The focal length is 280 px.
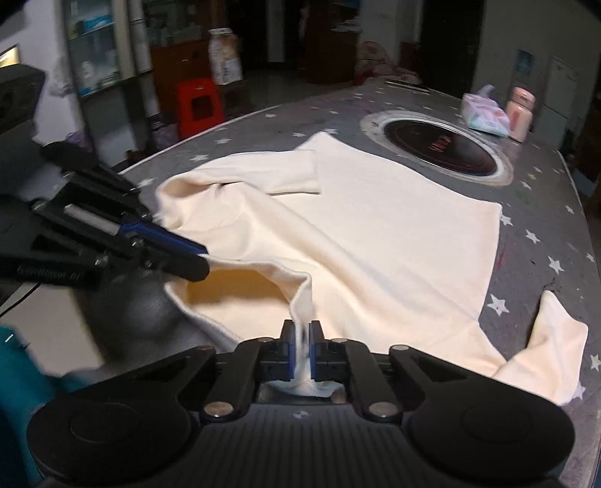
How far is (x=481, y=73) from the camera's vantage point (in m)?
3.129

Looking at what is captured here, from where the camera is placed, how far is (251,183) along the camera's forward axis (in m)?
0.297

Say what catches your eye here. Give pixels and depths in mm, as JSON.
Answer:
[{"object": "folded-over sleeve", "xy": [278, 171], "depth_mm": 323}]

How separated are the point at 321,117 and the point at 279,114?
0.279 ft

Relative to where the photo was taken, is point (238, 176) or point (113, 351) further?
point (238, 176)

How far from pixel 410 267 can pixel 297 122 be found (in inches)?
14.60

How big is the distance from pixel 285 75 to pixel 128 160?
3.147 meters

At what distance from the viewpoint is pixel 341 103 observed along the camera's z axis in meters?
0.600

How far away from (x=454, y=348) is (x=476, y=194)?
267mm

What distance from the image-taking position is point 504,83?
2.966 meters

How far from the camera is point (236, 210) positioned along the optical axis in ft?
0.867

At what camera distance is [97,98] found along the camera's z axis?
1200 mm

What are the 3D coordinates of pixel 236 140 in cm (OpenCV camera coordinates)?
(-10.4, -17.2, 43.3)

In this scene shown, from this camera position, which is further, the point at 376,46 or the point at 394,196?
the point at 376,46

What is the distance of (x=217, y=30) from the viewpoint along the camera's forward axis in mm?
1657

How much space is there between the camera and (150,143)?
1605 millimetres

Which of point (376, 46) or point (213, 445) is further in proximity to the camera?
point (376, 46)

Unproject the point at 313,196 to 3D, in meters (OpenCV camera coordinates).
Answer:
(0.015, -0.052, 0.304)
